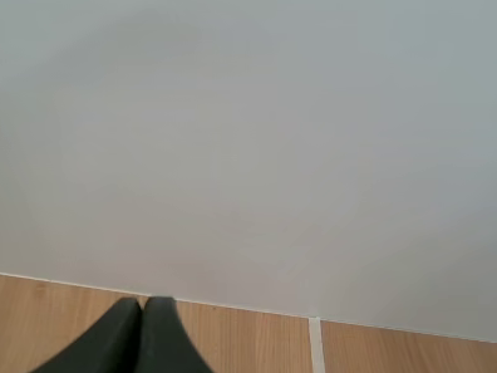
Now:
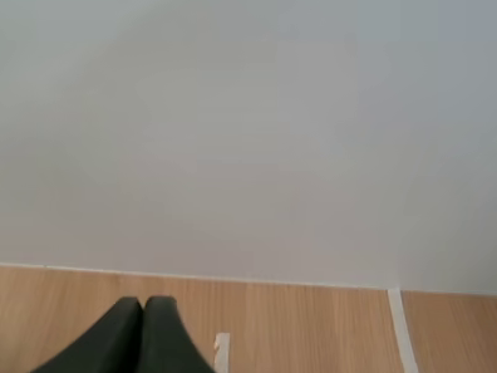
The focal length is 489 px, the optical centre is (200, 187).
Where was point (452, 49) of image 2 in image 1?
[386, 103]
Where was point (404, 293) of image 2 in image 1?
[324, 323]
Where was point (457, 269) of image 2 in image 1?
[374, 304]
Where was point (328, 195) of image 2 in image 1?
[260, 224]
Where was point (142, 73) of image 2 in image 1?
[88, 88]
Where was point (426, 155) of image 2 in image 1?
[354, 196]
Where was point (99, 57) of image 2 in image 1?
[45, 66]
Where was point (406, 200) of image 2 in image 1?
[332, 236]
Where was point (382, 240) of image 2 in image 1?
[307, 271]
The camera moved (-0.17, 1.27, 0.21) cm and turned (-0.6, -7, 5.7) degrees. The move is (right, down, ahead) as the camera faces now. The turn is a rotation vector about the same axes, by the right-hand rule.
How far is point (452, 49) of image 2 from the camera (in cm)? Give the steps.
Match in image 1: (386, 103)
Lens distortion: small
Corrected for the turn = (386, 103) rotated by (0.6, 7, -5.7) degrees = (448, 71)
Disparity in y = 71 - 49 = 22 px
Pixels from centre = 71 - 187 = -116 px
Depth = (focal length * move down - pixels from centre * move ahead) / disparity = (489 * 1.27 - (-116) * 0.21) / 22 = (621.03 - (-24.36)) / 22 = 645.39 / 22 = 29.3 cm
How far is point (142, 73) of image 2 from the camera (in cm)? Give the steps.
Match in image 1: (88, 88)
Lens distortion: small
Corrected for the turn = (88, 88) rotated by (0.6, 7, -5.7) degrees = (140, 93)
Disparity in y = 93 - 73 = 20 px
Pixels from centre = 93 - 187 = -94 px
Depth = (focal length * move down - pixels from centre * move ahead) / disparity = (489 * 1.27 - (-94) * 0.21) / 20 = (621.03 - (-19.74)) / 20 = 640.77 / 20 = 32.0 cm
